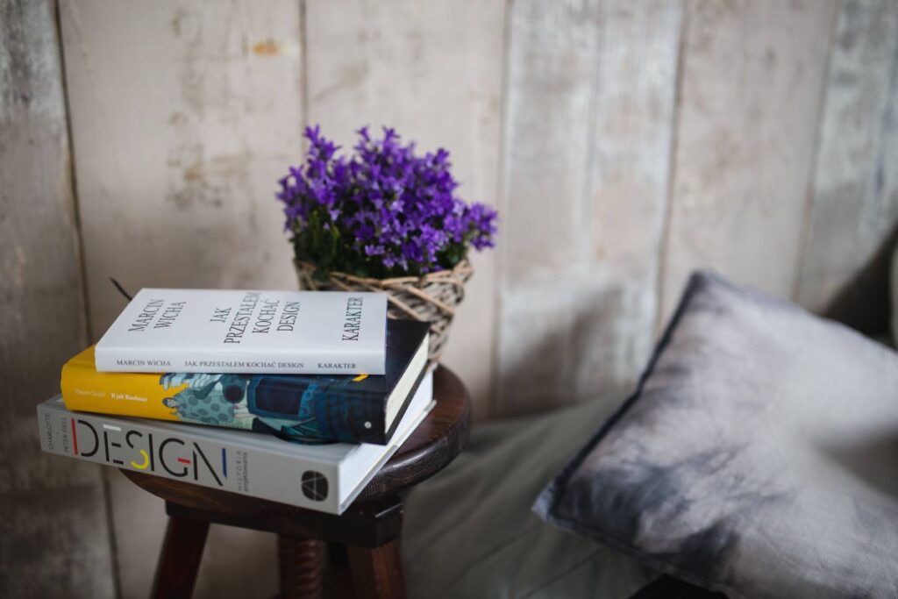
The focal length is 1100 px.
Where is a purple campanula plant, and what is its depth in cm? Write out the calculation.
Pixel: (379, 209)
Edge pixels: (278, 192), (495, 230)
Span in pixels = √((495 - 278)² + (230 - 192)²) = 220 px
Actual span ≈ 17.8 cm
Depth = focal length × actual span / span in pixels = 1100 × 17.8 / 220 = 89.0 cm
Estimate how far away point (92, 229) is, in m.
1.010
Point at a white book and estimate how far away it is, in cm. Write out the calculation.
Pixel: (229, 453)
Edge pixels: (40, 440), (382, 464)
Span in pixels = √((382 - 40)² + (464 - 440)²) = 343 px
Actual span ≈ 24.1 cm
Depth = focal length × actual span / span in pixels = 1100 × 24.1 / 343 = 77.3 cm
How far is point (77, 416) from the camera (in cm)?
79.3
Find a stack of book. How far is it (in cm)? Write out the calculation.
Pixel: (253, 386)
Edge pixels: (38, 408), (431, 386)
Span in pixels = √((431 - 38)² + (408 - 386)²) = 394 px
Actual span ≈ 27.9 cm
Depth = focal length × actual span / span in pixels = 1100 × 27.9 / 394 = 77.9 cm
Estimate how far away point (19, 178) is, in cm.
96.6
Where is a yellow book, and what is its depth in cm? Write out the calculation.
Pixel: (119, 390)
Edge pixels: (62, 380), (224, 424)
Span in pixels = √((224 - 62)² + (424 - 380)²) = 168 px
Actual span ≈ 11.9 cm
Depth = focal length × actual span / span in pixels = 1100 × 11.9 / 168 = 77.9 cm
